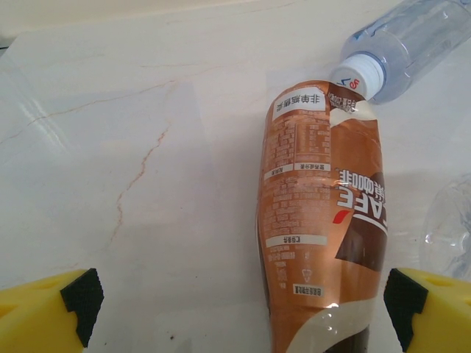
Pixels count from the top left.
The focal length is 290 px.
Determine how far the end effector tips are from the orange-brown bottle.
Around 3.6 centimetres
